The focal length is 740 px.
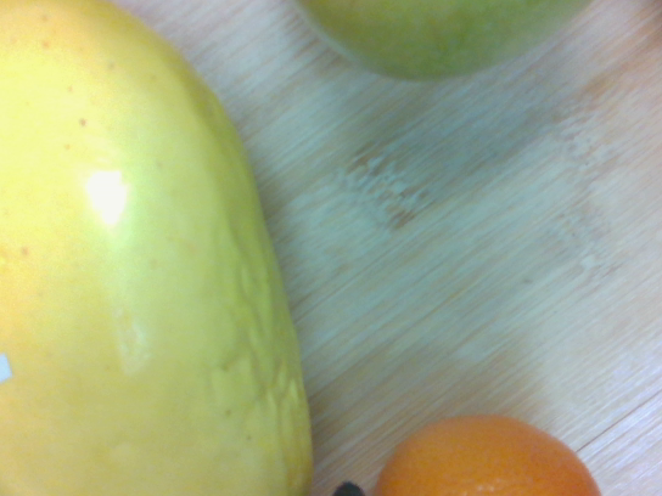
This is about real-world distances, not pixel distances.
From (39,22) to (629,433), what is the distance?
0.138 m

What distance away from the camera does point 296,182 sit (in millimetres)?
149

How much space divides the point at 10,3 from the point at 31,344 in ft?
0.157

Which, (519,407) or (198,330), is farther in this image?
(519,407)

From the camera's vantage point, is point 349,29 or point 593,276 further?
point 593,276

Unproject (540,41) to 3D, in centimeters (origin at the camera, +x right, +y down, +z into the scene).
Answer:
(3.2, -3.2, 11.3)

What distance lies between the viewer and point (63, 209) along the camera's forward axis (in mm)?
101

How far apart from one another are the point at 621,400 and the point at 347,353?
0.060 m

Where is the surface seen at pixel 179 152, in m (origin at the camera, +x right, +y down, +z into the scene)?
(-0.021, -0.014, 0.105)

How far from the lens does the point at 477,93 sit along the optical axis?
0.151 m

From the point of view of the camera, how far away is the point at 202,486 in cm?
10.9

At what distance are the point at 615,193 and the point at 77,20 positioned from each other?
0.110 meters

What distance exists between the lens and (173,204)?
0.339ft

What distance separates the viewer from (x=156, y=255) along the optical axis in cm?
10.2

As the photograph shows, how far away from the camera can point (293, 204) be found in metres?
0.150

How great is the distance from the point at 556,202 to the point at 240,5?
0.076 metres

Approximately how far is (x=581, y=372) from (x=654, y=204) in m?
0.039

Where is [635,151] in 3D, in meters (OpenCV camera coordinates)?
(0.064, -0.020, 0.155)

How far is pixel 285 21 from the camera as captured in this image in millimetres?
147

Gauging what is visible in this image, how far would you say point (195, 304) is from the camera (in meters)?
0.104

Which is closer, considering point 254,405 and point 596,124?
point 254,405
